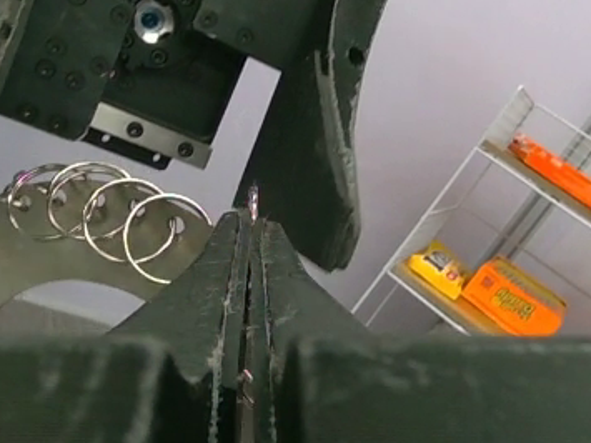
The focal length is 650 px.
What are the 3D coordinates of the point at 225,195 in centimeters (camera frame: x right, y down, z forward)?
(-8.8, -3.3, 81.4)

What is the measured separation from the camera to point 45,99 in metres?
0.197

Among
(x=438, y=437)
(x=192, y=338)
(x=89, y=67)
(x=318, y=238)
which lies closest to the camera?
(x=438, y=437)

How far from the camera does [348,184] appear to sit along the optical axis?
0.171m

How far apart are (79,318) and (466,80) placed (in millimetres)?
564

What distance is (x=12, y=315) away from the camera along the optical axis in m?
0.690

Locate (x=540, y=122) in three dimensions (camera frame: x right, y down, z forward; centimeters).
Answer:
(33.8, -13.9, 91.1)

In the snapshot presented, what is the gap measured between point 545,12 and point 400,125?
0.235 metres

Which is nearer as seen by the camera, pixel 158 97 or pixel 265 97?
pixel 158 97

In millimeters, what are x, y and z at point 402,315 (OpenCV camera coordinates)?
(148, 129, 938)

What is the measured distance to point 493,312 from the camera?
0.752 metres

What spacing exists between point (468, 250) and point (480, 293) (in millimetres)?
239

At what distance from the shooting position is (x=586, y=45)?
0.875 meters

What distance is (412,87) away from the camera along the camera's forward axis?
82.3 centimetres

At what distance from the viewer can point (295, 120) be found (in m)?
0.201

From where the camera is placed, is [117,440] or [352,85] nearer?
[117,440]

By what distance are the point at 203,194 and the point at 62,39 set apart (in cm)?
60.9

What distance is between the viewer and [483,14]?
0.801 metres

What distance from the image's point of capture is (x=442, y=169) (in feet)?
2.971

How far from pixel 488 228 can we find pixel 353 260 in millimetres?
216

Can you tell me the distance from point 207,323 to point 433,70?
784 mm

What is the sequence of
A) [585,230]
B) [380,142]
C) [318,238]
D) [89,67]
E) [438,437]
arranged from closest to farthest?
[438,437] → [318,238] → [89,67] → [380,142] → [585,230]
